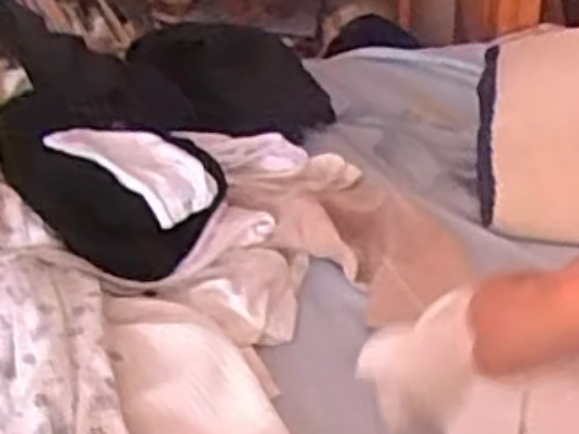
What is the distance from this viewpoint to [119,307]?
2.682 feet

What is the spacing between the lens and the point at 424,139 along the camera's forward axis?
113.1 cm

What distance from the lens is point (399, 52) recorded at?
130.8cm

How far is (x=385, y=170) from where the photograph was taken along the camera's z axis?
3.482 feet

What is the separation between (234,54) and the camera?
3.907 feet

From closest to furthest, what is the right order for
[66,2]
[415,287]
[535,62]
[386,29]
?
[415,287], [535,62], [386,29], [66,2]

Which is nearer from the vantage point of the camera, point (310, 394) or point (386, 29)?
point (310, 394)

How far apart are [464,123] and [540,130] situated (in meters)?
0.151

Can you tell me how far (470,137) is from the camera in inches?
44.53

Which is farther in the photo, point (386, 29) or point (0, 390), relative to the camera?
point (386, 29)

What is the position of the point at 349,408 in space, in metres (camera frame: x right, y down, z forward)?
(0.046, 0.145, 0.744)

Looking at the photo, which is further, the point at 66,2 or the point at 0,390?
the point at 66,2

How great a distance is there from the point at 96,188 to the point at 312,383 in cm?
23.9

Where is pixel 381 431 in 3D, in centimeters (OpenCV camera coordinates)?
(6.8, 15.8, 72.0)

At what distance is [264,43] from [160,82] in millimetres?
208

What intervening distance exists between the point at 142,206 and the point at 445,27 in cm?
132.7

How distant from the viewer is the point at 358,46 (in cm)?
134.8

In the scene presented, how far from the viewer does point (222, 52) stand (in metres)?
1.184

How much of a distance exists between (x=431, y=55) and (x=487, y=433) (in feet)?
2.399

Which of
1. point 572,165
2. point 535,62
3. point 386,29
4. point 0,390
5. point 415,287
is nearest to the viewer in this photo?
point 0,390

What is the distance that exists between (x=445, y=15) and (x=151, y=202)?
1317mm

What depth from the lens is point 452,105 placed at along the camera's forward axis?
1.190 meters

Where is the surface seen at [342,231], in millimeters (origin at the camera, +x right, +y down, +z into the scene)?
(48, 13, 893)
